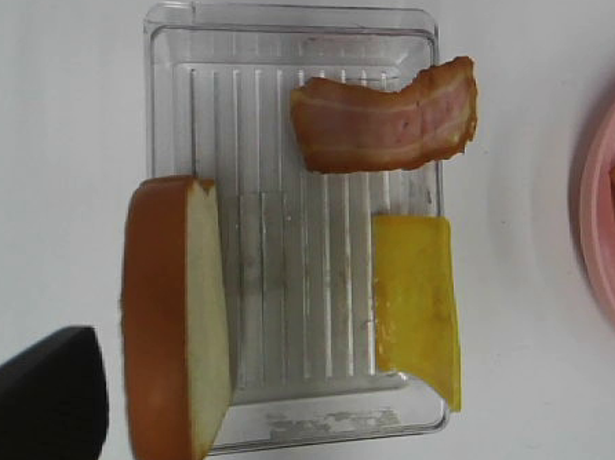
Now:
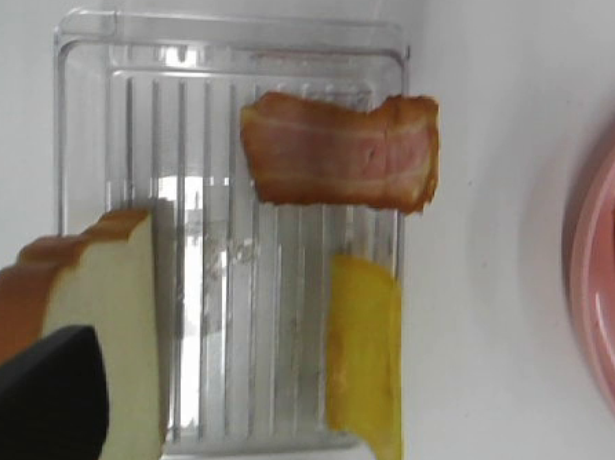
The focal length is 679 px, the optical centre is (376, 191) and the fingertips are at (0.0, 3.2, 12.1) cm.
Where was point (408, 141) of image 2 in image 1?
[445, 99]
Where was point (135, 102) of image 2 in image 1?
[198, 91]
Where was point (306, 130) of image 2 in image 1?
[346, 109]
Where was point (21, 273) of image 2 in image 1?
[159, 189]
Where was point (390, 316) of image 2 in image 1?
[440, 243]
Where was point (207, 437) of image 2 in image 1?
[270, 383]
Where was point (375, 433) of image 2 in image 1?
[425, 362]
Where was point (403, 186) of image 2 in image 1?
[442, 138]
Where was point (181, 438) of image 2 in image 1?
[248, 384]
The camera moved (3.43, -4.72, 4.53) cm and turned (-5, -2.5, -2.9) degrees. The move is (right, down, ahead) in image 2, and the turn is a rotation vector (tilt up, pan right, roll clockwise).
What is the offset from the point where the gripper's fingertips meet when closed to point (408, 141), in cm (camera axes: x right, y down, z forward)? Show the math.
Match in image 1: (445, 99)
Lens distortion: small
Without the rotation = (445, 99) rotated by (5, 2.5, 2.9) degrees = (483, 42)
Disparity in y = 42 - 141 = -99 px
Pixels from centre = 42 - 191 = -149 px
Depth = (focal length * move down - pixels from centre * move ahead) / disparity = (679 * (-4.72) - (-149) * 4.53) / (-99) = (-3204.88 - (-674.97)) / (-99) = -2529.91 / (-99) = 25.6 cm
Right of the camera = (x - centre x) * depth / focal length = (408 - 376) * 25.6 / 679 = 1.2 cm
Down from the camera = (y - centre y) * depth / focal length = (141 - 191) * 25.6 / 679 = -1.9 cm
Offset = (right, down, depth) - fingertips = (1.2, -1.9, 25.6) - (0.0, 3.2, 12.1) = (1.2, -5.1, 13.5) cm
Between the fingers? no
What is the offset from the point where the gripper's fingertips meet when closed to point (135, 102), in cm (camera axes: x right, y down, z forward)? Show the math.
Match in image 1: (198, 91)
Lens distortion: small
Without the rotation = (198, 91) rotated by (5, 2.5, 2.9) degrees = (233, 23)
Disparity in x = 233 - 135 = 98 px
Pixels from centre = 233 - 376 = -143 px
Depth = (focal length * move right - pixels from centre * move ahead) / disparity = (679 * 3.43 - (-143) * 4.53) / 98 = (2328.97 - (-647.79)) / 98 = 2976.76 / 98 = 30.4 cm
Right of the camera = (x - centre x) * depth / focal length = (135 - 376) * 30.4 / 679 = -10.8 cm
Down from the camera = (y - centre y) * depth / focal length = (102 - 191) * 30.4 / 679 = -4.0 cm
Offset = (right, down, depth) - fingertips = (-10.8, -4.0, 30.4) - (0.0, 3.2, 12.1) = (-10.8, -7.2, 18.3) cm
Between the fingers? no
